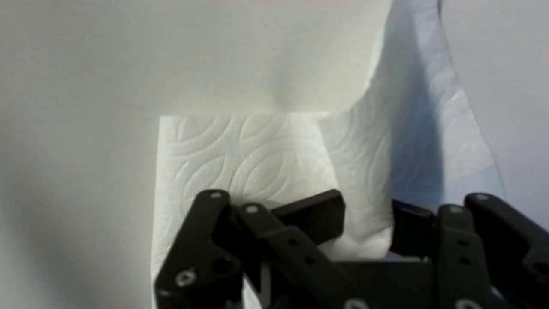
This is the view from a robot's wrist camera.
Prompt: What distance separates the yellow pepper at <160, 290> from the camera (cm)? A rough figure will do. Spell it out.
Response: not visible

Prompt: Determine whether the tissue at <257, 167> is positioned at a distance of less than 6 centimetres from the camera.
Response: no

